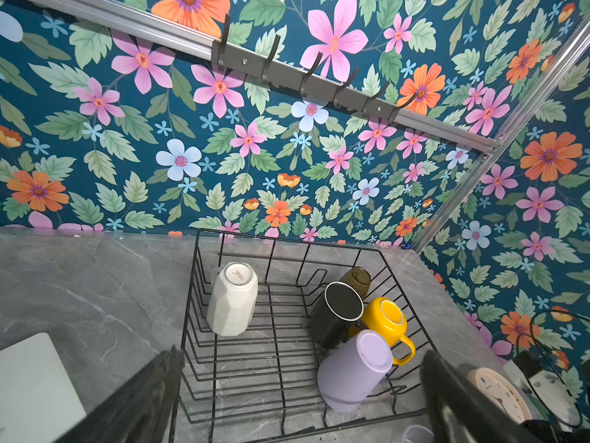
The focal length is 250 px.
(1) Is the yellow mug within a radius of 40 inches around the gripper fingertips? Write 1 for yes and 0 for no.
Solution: 1
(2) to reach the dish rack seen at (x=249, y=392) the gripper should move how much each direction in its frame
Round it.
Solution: left: 3 inches, down: 13 inches and forward: 7 inches
